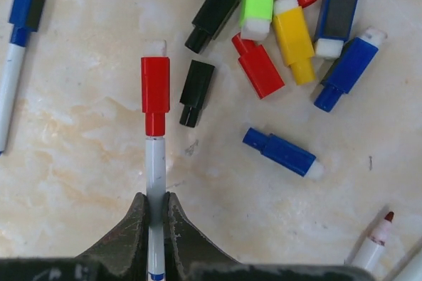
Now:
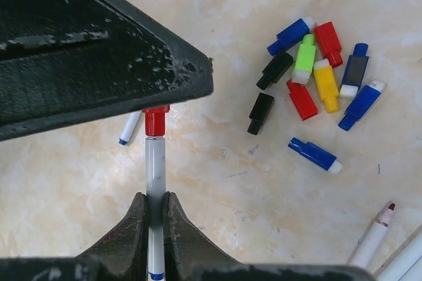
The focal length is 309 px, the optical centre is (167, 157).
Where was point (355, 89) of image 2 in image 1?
[339, 45]
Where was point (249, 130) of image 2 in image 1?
[182, 121]
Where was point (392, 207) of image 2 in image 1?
[390, 217]
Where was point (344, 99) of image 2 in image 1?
[319, 61]
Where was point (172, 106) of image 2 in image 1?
[60, 87]
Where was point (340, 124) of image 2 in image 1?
[317, 102]
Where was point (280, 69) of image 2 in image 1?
[220, 16]
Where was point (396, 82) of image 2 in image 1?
[395, 28]
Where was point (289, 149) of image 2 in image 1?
[245, 146]
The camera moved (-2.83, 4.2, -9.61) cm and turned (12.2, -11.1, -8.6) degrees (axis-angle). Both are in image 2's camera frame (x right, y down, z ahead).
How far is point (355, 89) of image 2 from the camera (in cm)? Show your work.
Same point in image 1: (339, 45)
Lens distortion: small
Without the rotation = (339, 45) rotated by (-12.2, 11.1, 8.6) degrees = (429, 138)
Shift in x = 429 − 355 = 74 px
Pixels from centre = 429 − 167 = 262 px
Depth = (focal length × move right − pixels from centre × move ahead) / shift = (309 × (-2.83) − 262 × (-9.61)) / 74 = (-874.47 − (-2517.82)) / 74 = 1643.35 / 74 = 22.2 cm
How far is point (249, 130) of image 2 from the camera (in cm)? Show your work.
Same point in image 1: (182, 121)
Lens distortion: small
Without the rotation = (182, 121) rotated by (-12.2, 11.1, 8.6) degrees = (244, 194)
Shift in y = 194 − 130 = 64 px
Pixels from centre = 194 − 157 = 37 px
Depth = (focal length × move down − pixels from centre × move ahead) / shift = (309 × 4.2 − 37 × (-9.61)) / 64 = (1297.8 − (-355.57)) / 64 = 1653.37 / 64 = 25.8 cm
